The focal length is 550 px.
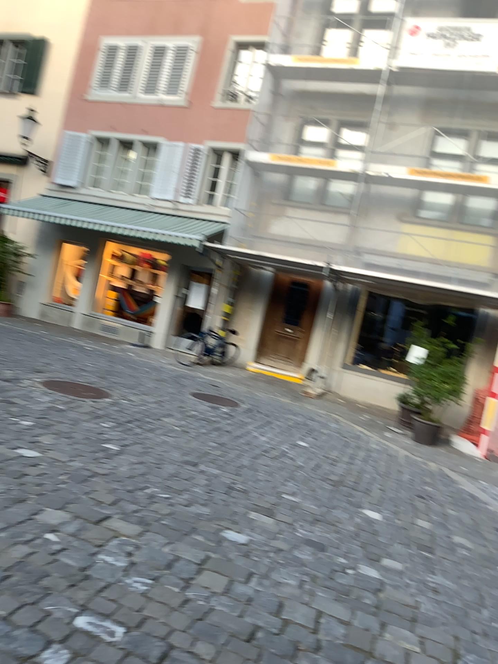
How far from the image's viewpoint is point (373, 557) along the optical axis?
3.39 meters

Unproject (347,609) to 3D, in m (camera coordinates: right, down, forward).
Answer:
(0.48, 1.38, 2.66)

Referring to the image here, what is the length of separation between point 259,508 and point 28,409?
228 cm

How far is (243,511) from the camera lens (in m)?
3.66

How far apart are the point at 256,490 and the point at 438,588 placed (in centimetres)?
147

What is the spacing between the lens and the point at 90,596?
223 cm

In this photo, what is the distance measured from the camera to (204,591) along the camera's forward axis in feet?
8.15

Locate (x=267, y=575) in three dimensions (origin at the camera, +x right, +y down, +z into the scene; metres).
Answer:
(0.10, 1.27, 2.79)

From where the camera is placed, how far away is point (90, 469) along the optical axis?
3.67 meters

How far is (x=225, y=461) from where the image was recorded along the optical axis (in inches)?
188

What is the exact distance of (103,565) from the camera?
2.49m

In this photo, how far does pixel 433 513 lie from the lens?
15.6ft

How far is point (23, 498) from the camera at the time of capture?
9.75ft

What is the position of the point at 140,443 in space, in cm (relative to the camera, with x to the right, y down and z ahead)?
(-91, 100, 464)
